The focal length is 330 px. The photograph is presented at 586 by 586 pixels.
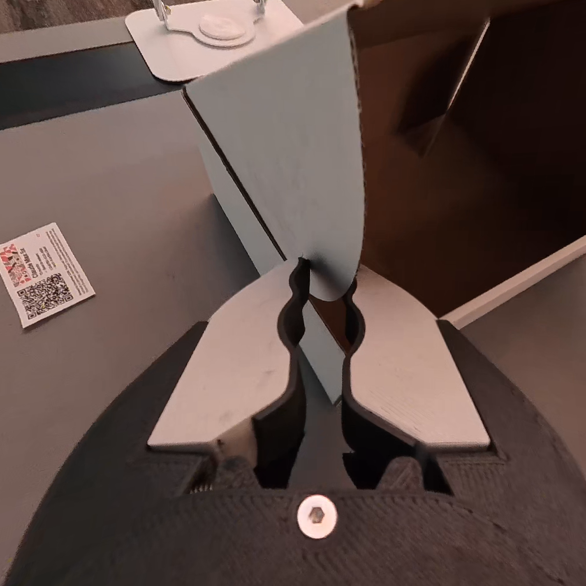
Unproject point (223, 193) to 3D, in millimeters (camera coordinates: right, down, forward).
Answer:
(-53, -81, 274)

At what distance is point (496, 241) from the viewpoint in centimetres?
29.9

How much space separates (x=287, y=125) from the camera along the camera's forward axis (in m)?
0.109

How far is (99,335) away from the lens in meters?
0.271

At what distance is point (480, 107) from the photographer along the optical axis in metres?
0.324

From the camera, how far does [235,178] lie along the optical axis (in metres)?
0.200

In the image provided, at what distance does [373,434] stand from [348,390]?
0.034 ft

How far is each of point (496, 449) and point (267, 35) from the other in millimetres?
560

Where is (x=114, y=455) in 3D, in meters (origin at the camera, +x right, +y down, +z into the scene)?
(-0.032, 0.030, 0.066)

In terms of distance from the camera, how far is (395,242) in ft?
0.983

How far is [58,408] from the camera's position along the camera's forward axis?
24.8 centimetres

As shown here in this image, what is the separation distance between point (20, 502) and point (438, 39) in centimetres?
44.2

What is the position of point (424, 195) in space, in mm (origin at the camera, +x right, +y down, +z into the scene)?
(136, -100, 322)

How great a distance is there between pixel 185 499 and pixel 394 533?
32 millimetres

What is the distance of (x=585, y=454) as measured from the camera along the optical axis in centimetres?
22.6

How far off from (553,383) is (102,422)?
0.311 m

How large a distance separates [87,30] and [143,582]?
606 mm

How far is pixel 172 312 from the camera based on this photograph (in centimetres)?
27.9
